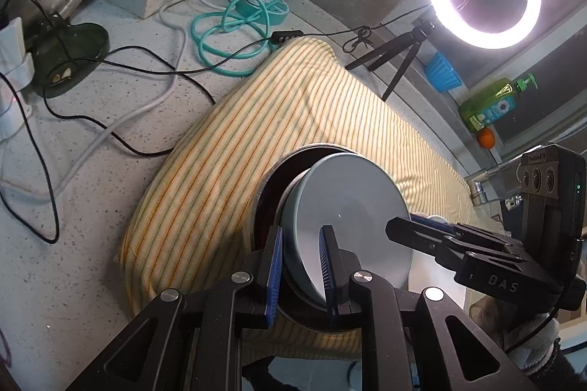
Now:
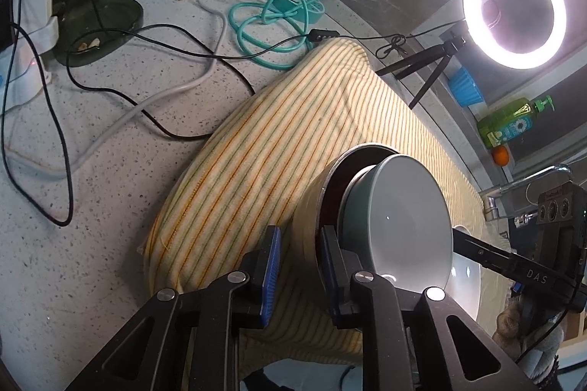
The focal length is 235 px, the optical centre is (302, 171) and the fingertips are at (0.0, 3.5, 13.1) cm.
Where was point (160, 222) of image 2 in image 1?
[130, 233]
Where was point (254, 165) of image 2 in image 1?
[211, 174]
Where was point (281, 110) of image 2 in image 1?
[238, 117]
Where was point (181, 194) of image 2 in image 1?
[146, 207]
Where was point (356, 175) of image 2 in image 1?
[296, 178]
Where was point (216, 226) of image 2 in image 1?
[179, 233]
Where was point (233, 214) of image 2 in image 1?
[194, 221]
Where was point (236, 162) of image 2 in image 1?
[194, 173]
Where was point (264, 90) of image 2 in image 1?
[223, 99]
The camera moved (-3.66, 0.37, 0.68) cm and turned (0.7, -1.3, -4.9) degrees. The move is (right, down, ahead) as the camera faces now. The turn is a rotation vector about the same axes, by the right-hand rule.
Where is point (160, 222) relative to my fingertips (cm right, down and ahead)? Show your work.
Same point in image 1: (130, 233)
Lens distortion: too large to triangulate
Depth by eye ~ 13.9 cm
Right of the camera ~ -9.8 cm
Down from the camera ~ 3.5 cm
Offset = (right, down, depth) - fingertips = (-9.8, 3.5, 13.9) - (0.0, 3.5, 13.1) = (-9.8, 0.0, 0.8) cm
Is that point where the fingertips would close? no
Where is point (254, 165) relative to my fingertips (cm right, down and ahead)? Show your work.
Same point in image 1: (211, 174)
Lens distortion: too large to triangulate
Depth by eye ~ 19.5 cm
Right of the camera = (x - centre x) * depth / focal length = (254 - 302) * 19.5 / 235 = -4.0 cm
Down from the camera = (y - centre y) * depth / focal length = (165 - 171) * 19.5 / 235 = -0.5 cm
Offset = (right, down, depth) - fingertips = (-4.0, -0.5, 19.5) - (0.0, 3.5, 13.1) = (-4.0, -4.0, 6.4) cm
Is that point where the fingertips would close? no
